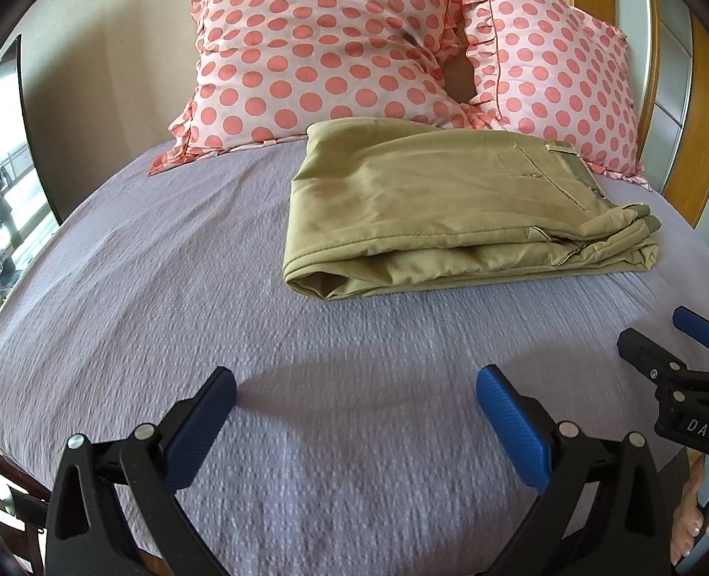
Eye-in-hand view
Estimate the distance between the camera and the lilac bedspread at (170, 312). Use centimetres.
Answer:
Roughly 14.2 centimetres.
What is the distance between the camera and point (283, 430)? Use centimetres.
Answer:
Roughly 10.1 centimetres.
